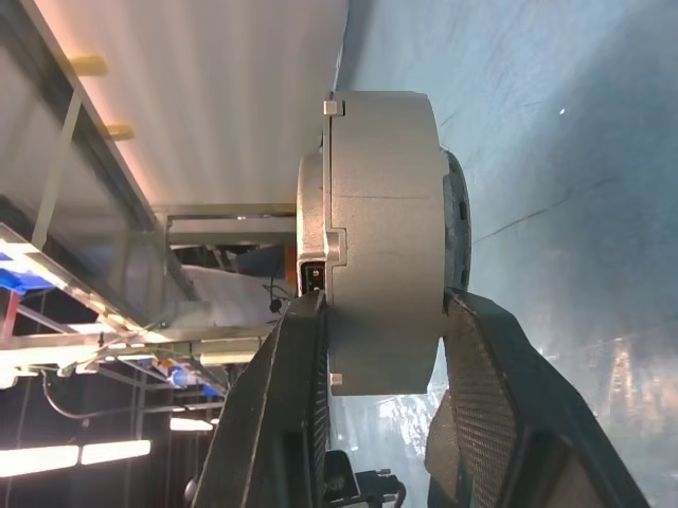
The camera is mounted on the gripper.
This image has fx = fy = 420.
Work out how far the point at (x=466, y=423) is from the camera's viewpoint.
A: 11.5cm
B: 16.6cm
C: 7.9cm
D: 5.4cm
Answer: C
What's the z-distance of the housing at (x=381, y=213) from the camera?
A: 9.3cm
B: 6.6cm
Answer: A
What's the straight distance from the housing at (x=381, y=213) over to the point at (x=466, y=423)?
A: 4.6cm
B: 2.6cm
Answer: A
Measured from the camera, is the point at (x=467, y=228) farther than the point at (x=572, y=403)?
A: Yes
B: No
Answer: A
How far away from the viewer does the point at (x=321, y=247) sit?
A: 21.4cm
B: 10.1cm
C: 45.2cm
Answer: B
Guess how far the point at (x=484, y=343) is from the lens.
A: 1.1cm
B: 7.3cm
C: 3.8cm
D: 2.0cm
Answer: B
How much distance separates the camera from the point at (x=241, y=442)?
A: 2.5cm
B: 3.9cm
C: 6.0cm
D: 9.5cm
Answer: C
